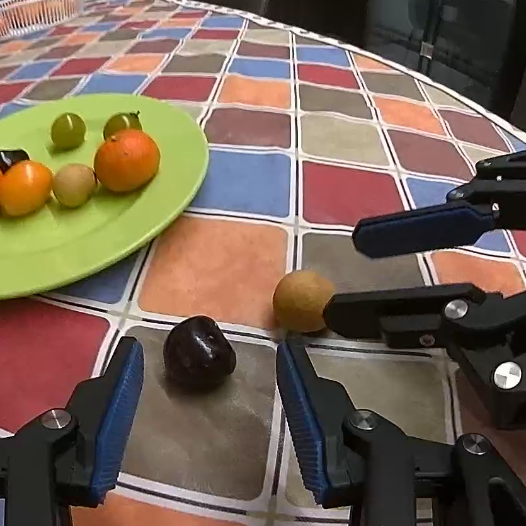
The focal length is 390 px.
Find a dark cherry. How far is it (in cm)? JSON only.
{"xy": [201, 359], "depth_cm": 13.8}
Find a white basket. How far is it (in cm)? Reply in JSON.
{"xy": [22, 15], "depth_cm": 64.0}
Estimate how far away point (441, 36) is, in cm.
100.0
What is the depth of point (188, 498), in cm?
11.8
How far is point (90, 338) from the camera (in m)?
0.167
